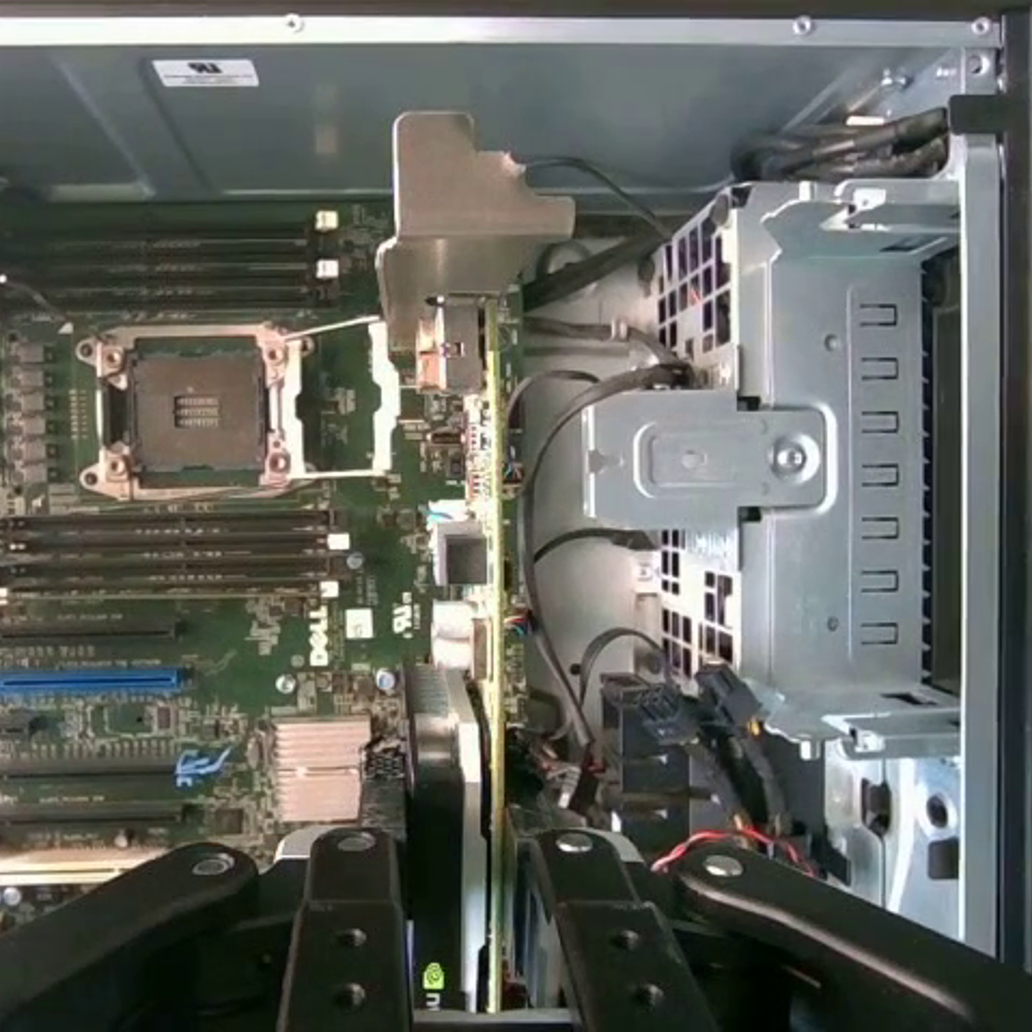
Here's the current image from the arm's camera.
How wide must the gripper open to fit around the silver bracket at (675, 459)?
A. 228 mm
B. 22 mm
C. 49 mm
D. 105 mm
C
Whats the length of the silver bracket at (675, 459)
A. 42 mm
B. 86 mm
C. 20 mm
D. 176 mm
B
